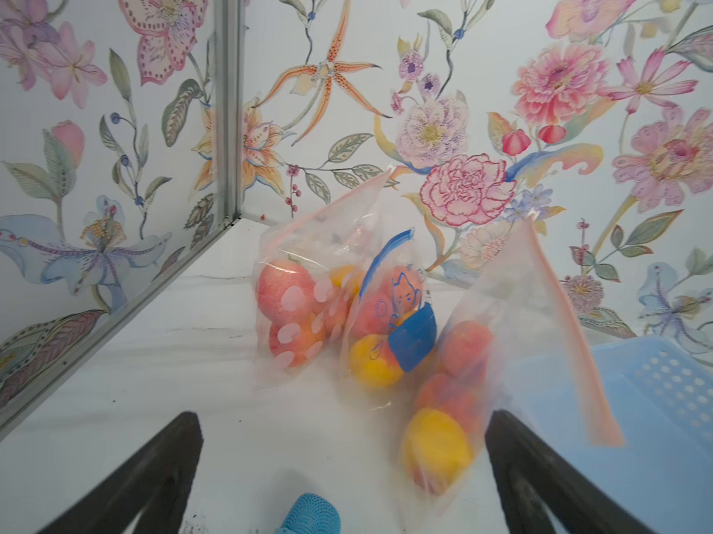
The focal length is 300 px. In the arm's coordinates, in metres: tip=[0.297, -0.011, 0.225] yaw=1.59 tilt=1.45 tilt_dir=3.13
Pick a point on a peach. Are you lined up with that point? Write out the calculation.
Peach: pixel (465, 344)
Spot straight below the gripper: below the image
Error right in the image ≈ 0.153 m
Error up in the image ≈ 0.161 m
Image right, in the arm's axes = (cos(yaw), sin(yaw)) = (cos(1.59), sin(1.59)) = (-0.019, 1.000)
Image up, in the arm's axes = (-sin(yaw), cos(yaw)) = (-1.000, -0.019)
Move = error right * image right + error up * image up = 0.153 * (-0.019, 1.000) + 0.161 * (-1.000, -0.019) = (-0.164, 0.150) m
Goal = tip + move = (0.297, -0.011) + (-0.164, 0.150) = (0.133, 0.139) m
Length of the move = sqrt((-0.164)^2 + 0.150^2) = 0.222 m
Lined up (within 0.02 m)? 0.222 >= 0.02, so no
